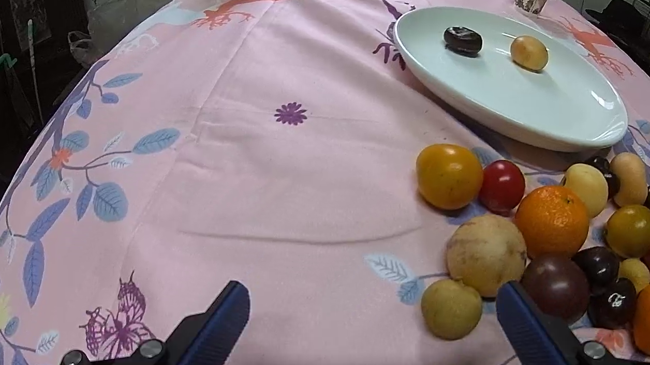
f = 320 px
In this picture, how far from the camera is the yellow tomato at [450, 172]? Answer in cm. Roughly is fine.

17 centimeters.

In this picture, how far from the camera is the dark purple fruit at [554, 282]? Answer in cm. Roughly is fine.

13 centimeters.

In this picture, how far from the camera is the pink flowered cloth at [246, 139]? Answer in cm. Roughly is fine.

21 centimeters.

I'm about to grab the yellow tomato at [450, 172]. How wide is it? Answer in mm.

38 millimeters.

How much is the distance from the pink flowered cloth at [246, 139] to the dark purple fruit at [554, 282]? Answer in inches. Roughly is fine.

8 inches.

